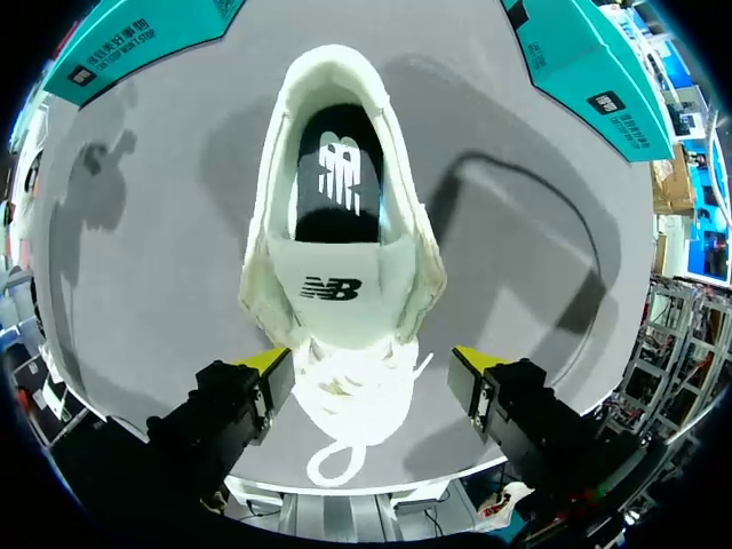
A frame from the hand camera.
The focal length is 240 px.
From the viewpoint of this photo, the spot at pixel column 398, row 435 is 0.244 m away.
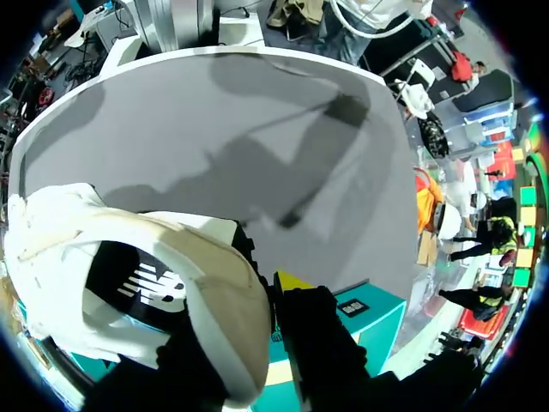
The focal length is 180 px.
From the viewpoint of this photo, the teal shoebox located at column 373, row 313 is 0.259 m away.
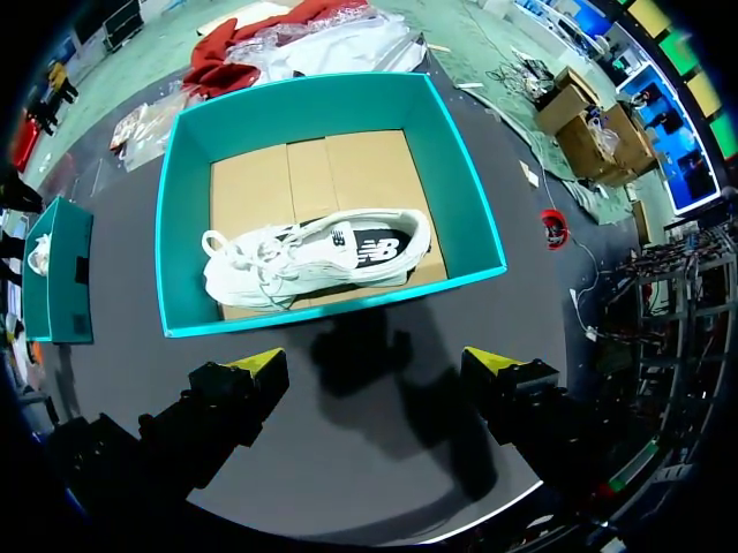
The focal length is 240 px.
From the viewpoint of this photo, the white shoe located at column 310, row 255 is 0.250 m away.
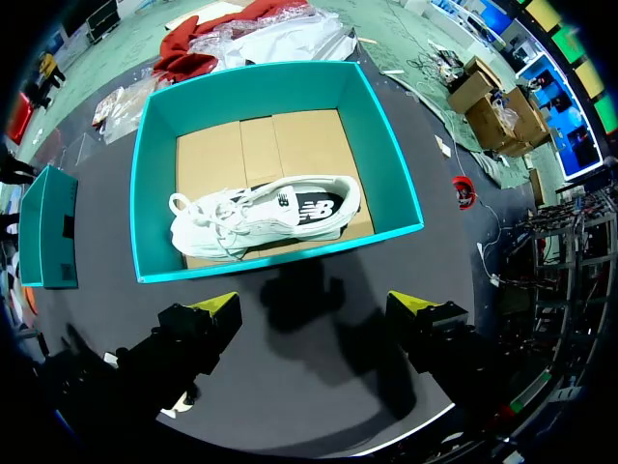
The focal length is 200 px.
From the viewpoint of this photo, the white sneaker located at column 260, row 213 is 0.248 m away.
